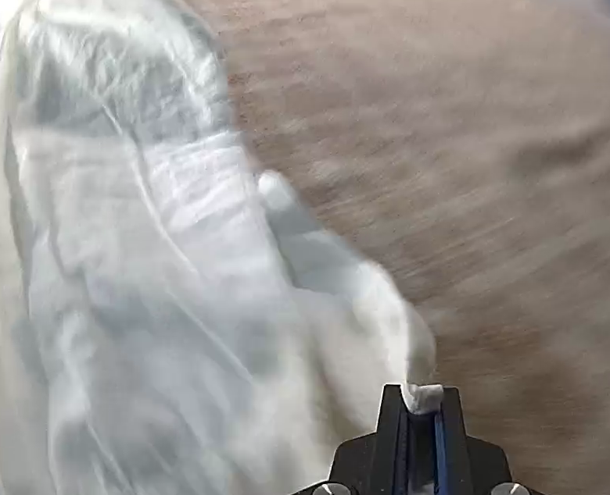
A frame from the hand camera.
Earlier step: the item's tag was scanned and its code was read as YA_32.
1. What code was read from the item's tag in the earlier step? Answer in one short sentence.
The code read from the tag was YA_32.
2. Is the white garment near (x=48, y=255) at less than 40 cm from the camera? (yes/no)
yes
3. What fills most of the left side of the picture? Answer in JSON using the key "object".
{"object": "white cloth"}
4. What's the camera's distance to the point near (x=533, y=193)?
22.9 cm
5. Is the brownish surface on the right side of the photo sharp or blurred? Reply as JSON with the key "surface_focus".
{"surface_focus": "blurred"}
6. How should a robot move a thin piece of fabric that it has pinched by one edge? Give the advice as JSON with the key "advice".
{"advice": "Keep a firm pinch on the edge and move slowly so the fabric does not slip, snag or bunch up."}
